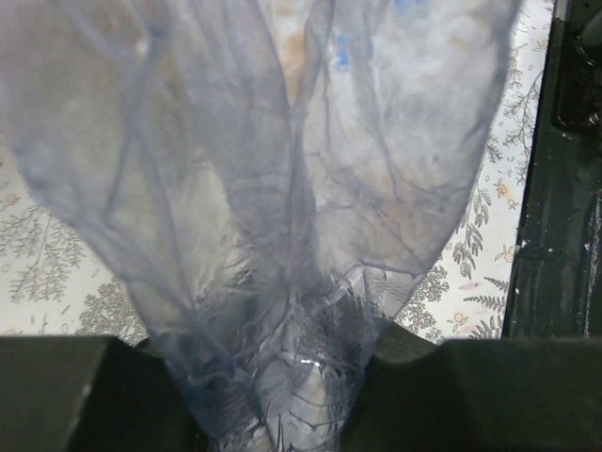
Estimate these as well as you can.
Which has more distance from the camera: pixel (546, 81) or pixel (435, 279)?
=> pixel (546, 81)
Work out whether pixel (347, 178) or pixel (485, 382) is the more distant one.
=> pixel (347, 178)
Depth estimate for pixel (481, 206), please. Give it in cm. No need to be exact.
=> 34 centimeters
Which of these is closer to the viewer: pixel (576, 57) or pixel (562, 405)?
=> pixel (562, 405)
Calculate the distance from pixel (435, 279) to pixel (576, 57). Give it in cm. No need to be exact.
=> 28 centimeters
